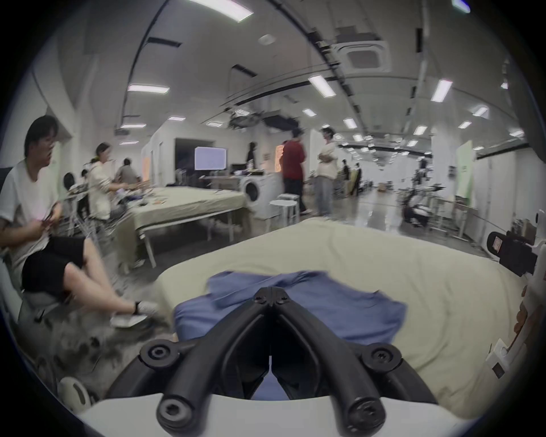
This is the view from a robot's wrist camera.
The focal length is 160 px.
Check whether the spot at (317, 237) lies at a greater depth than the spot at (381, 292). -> Yes.
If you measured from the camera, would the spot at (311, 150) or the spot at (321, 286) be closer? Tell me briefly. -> Going with the spot at (321, 286).
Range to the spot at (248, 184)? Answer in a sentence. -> It's 2798 millimetres away.
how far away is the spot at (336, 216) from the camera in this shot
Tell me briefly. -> Approximately 3496 millimetres.
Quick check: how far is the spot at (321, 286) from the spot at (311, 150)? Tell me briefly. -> Close to 7316 millimetres.
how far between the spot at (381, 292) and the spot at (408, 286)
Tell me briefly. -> Approximately 128 millimetres.
